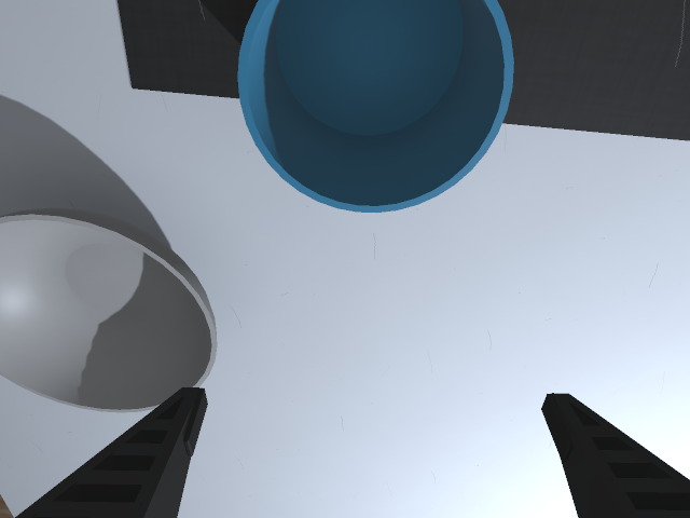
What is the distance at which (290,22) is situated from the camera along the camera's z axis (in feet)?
0.702

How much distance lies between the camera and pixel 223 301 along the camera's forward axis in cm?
31.7

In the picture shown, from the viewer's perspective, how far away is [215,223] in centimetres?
28.2

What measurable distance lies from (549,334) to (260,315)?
19.7cm

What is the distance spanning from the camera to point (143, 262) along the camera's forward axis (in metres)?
0.294

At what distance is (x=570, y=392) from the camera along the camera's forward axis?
0.364m

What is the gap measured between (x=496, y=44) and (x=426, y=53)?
0.068m

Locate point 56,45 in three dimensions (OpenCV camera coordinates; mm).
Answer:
(-136, -100, 226)

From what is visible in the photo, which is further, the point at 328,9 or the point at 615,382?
the point at 615,382

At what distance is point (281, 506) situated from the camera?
47.0cm

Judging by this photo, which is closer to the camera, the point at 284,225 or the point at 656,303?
the point at 284,225

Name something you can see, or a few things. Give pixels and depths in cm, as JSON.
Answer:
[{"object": "bowl", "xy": [99, 312], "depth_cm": 31.9}, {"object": "mug", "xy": [374, 95], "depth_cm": 23.2}]

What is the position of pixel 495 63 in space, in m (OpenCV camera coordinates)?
(0.052, -0.067, 0.165)

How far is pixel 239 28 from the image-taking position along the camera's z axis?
0.721ft

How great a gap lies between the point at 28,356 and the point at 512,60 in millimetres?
320

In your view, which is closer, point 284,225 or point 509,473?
point 284,225

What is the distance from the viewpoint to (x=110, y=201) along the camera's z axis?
0.900 feet

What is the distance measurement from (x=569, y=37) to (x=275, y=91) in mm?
136
